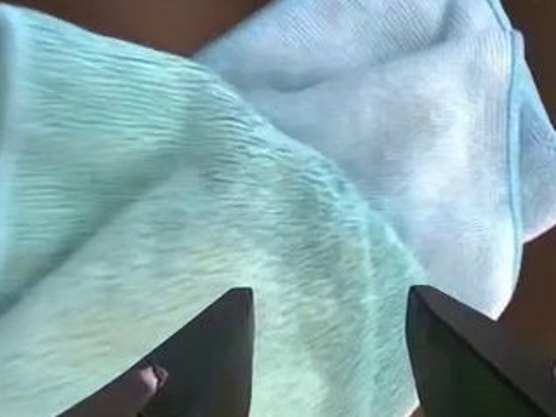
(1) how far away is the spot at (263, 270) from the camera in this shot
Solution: 181 mm
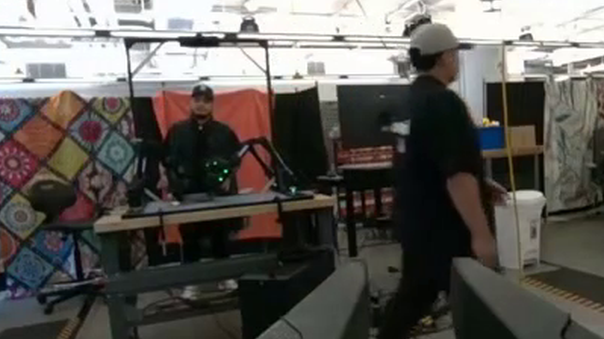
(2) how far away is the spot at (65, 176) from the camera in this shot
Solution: 4739 mm
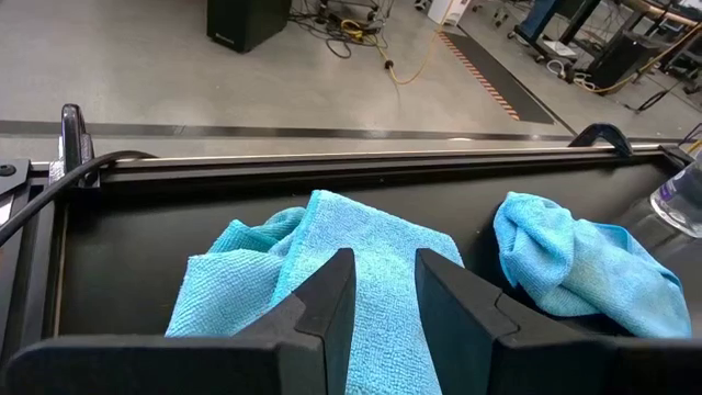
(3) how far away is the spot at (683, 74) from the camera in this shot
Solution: 4755 mm
